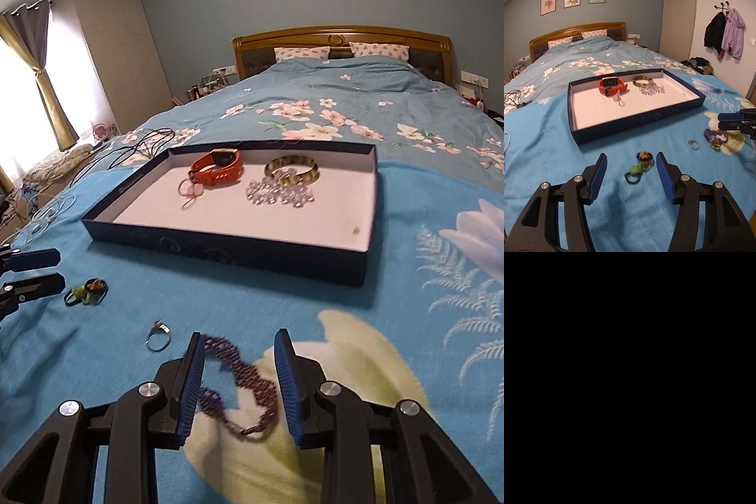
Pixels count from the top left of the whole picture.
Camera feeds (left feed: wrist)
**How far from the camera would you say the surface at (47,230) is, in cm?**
It's 33.8 centimetres away.

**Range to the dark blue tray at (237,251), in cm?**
The dark blue tray at (237,251) sits about 19.1 centimetres away.

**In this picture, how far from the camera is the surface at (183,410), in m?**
It's 0.069 metres away.

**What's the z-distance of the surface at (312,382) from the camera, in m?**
Roughly 0.082 metres.

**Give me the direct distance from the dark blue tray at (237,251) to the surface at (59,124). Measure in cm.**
About 265.5 centimetres apart.

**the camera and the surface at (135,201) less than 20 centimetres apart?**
no

